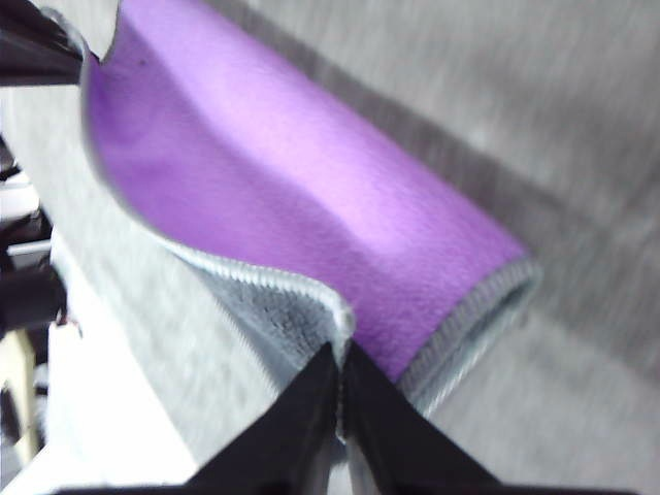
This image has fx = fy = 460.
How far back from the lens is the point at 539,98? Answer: about 4.9 in
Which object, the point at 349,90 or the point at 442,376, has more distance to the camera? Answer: the point at 349,90
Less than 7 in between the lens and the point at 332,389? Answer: yes
